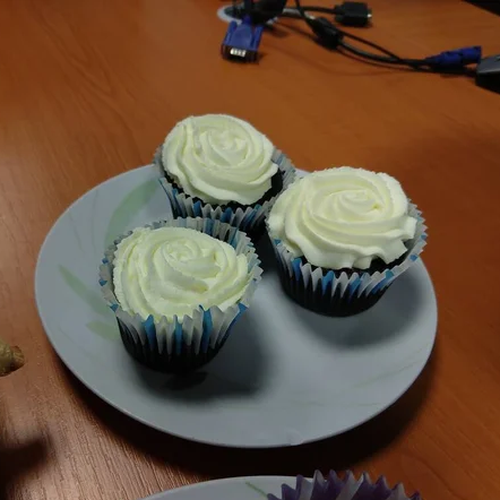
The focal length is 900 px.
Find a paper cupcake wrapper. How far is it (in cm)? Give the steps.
Position in the image: (189, 328)
Endpoints: (139, 361), (243, 233)
Size in pixels = sqrt((243 - 139)^2 + (361 - 233)^2) = 165 px
True size ≈ 7.0 cm
Distance from the camera = focal length * true size / size in pixels = 900 * 7.0 / 165 = 38.2 cm
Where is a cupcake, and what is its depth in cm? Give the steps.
Position in the image: (344, 239)
Endpoints: (279, 274), (410, 201)
Size in pixels = sqrt((410 - 279)^2 + (274 - 201)^2) = 150 px
True size ≈ 7.0 cm
Distance from the camera = focal length * true size / size in pixels = 900 * 7.0 / 150 = 42.0 cm
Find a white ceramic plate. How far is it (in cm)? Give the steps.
Position in the image: (259, 353)
Endpoints: (35, 285), (402, 390)
Size in pixels = sqrt((402 - 35)^2 + (390 - 285)^2) = 382 px
True size ≈ 17.0 cm
Distance from the camera = focal length * true size / size in pixels = 900 * 17.0 / 382 = 40.1 cm
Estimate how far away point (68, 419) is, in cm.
38.0
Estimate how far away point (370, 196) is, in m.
0.437
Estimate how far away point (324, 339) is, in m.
0.418
